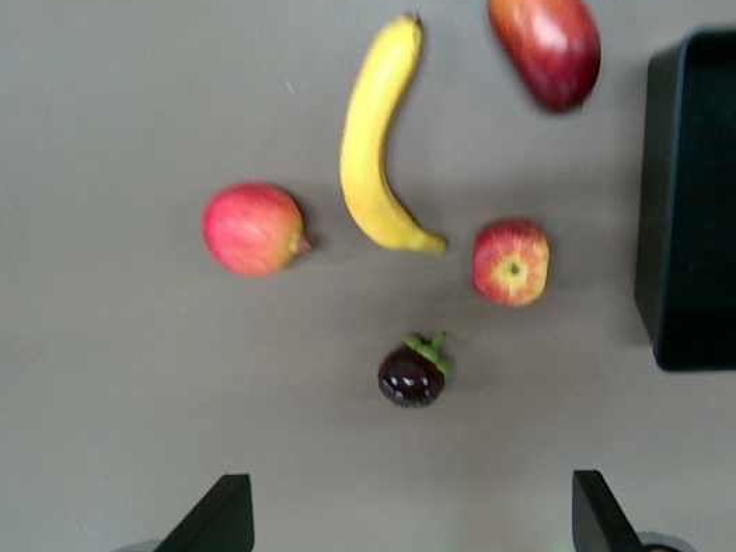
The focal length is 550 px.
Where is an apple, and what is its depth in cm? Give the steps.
Position in the image: (510, 261)
Opposite edges: (511, 219), (511, 306)
Size in pixels = 306 − 219 = 87 px
True size ≈ 6.9 cm
Distance from the camera = focal length × true size / size in pixels = 550 × 6.9 / 87 = 43.6 cm
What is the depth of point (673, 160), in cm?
35.6
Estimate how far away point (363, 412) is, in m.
0.557
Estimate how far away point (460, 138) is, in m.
0.454
